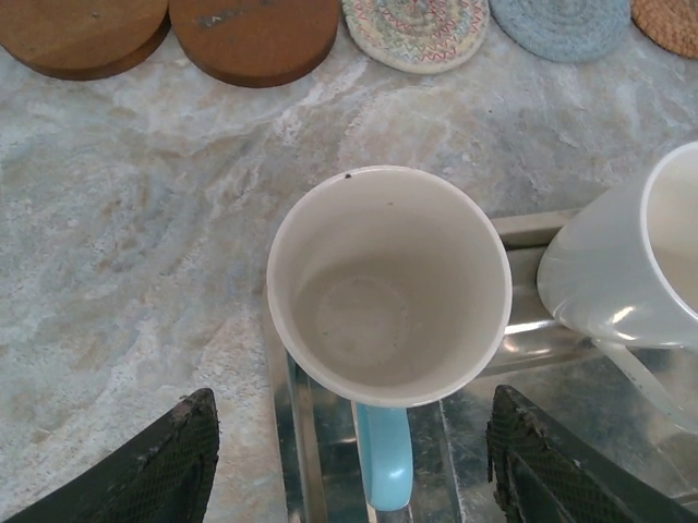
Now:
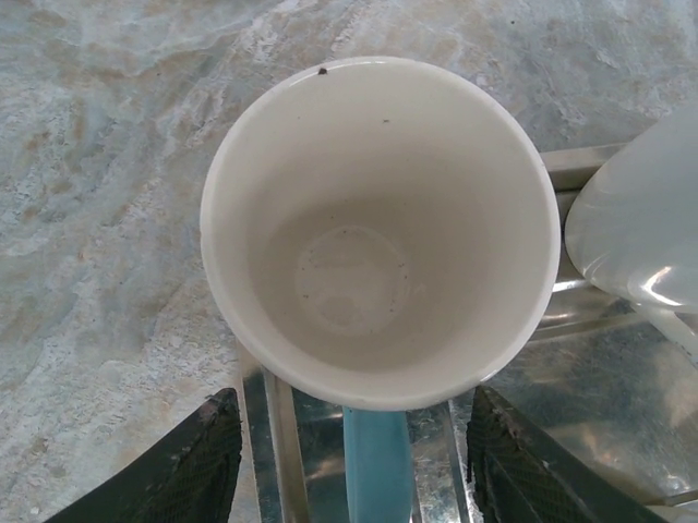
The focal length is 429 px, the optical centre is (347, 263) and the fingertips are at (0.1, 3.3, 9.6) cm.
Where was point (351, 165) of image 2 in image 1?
[365, 232]
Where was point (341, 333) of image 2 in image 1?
[354, 364]
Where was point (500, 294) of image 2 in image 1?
[471, 328]
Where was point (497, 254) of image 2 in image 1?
[470, 299]
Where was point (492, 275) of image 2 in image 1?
[467, 314]
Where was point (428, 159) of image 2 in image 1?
[420, 229]
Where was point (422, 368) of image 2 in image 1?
[416, 382]
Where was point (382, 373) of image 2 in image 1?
[387, 386]
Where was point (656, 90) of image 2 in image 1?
[609, 165]
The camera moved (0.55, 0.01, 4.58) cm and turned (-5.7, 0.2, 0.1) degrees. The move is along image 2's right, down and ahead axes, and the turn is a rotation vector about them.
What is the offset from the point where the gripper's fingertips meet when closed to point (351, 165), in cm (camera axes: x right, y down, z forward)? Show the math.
Same point in image 1: (365, 232)
Lens distortion: small
Without the rotation = (365, 232) rotated by (5.7, -0.2, -0.1) degrees = (364, 189)
Parallax in y = 189 - 165 = 24 px
Pixels from centre = 189 - 263 = -74 px
Depth = (focal length * move down - pixels from centre * move ahead) / parallax = (429 * 0.01 - (-74) * 4.58) / 24 = (4.29 - (-338.92)) / 24 = 343.21 / 24 = 14.3 cm
Right of the camera = (x - centre x) * depth / focal length = (351 - 347) * 14.3 / 429 = 0.1 cm
Down from the camera = (y - centre y) * depth / focal length = (165 - 263) * 14.3 / 429 = -3.3 cm
From the fingertips = (right, down, depth) - fingertips = (0.1, -3.3, 14.3) - (0.1, 3.3, 9.6) = (0.0, -6.6, 4.7) cm
Between the fingers? no
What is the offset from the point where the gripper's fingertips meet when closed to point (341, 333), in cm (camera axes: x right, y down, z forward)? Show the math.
Same point in image 1: (354, 364)
Lens distortion: small
Without the rotation = (354, 364) rotated by (5.7, -0.2, -0.1) degrees = (353, 320)
Parallax in y = 320 - 333 = -13 px
Pixels from centre = 320 - 263 = 57 px
Depth = (focal length * move down - pixels from centre * move ahead) / parallax = (429 * 0.01 - 57 * 4.58) / (-13) = (4.29 - 261.06) / (-13) = -256.77 / (-13) = 19.8 cm
Right of the camera = (x - centre x) * depth / focal length = (341 - 347) * 19.8 / 429 = -0.3 cm
Down from the camera = (y - centre y) * depth / focal length = (333 - 263) * 19.8 / 429 = 3.2 cm
From the fingertips = (right, down, depth) - fingertips = (-0.3, 3.2, 19.8) - (0.1, 3.3, 9.6) = (-0.4, -0.1, 10.2) cm
Between the fingers? no
